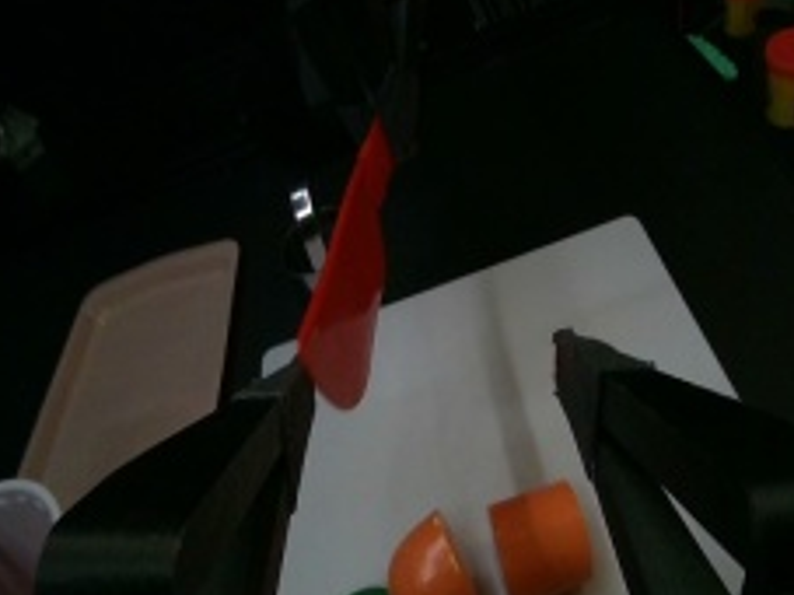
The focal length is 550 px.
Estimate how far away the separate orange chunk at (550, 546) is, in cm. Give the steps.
True size ≈ 4.4 cm
Edge pixels: (501, 563), (590, 533)
Apparent size = √((590 - 501)² + (563 - 533)²) = 94 px
Depth = focal length · true size / apparent size = 550 · 4.4 / 94 = 25.7 cm
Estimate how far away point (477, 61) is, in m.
0.568
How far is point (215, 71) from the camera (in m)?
0.653
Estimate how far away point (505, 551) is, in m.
0.257
